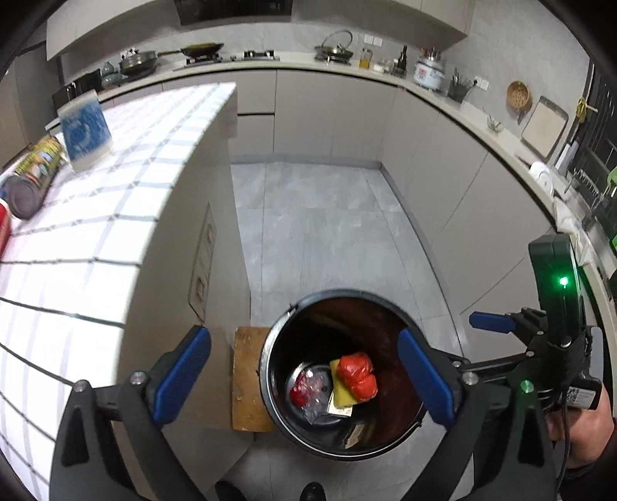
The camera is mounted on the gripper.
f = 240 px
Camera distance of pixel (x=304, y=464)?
652 millimeters

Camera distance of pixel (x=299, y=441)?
215 millimeters

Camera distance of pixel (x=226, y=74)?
1063 millimeters

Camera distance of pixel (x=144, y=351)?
117 millimeters

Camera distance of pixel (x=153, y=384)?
62 millimeters

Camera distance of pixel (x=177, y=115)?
255 millimeters

